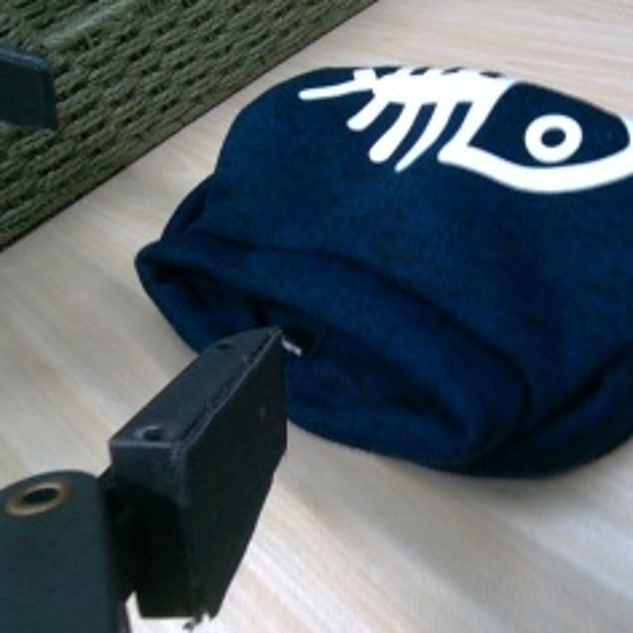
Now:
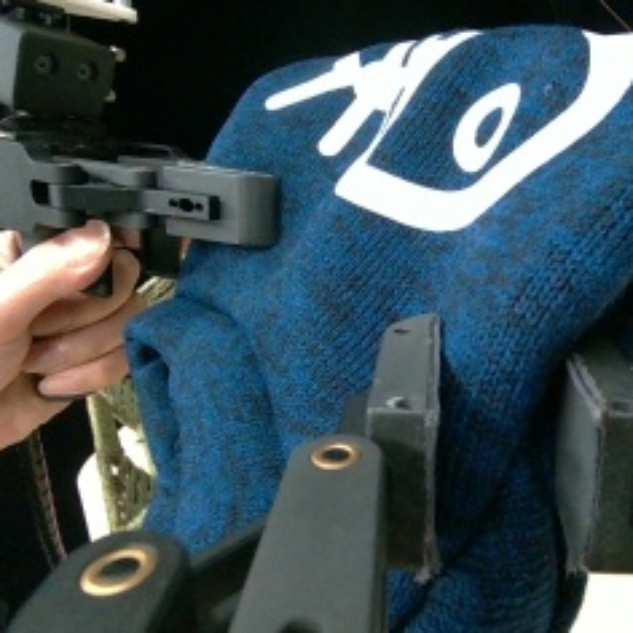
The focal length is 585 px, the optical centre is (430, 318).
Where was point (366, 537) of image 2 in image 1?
on the gripper
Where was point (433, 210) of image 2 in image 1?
moved
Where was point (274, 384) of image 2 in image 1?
moved
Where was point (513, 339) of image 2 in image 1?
moved
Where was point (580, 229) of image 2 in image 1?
moved
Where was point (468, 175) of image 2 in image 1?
moved
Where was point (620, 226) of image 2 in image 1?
moved
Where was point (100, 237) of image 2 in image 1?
out of view
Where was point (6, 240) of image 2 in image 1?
out of view
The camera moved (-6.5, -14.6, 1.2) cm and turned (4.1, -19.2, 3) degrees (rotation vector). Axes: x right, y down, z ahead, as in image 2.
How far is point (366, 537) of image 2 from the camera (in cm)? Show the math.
Same point in image 1: it moves with the camera, so can't triangulate
Depth by eye ≈ 5.3 cm
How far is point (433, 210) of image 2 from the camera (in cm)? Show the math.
Same point in image 1: it moved, so can't triangulate
Depth by eye ≈ 11.6 cm
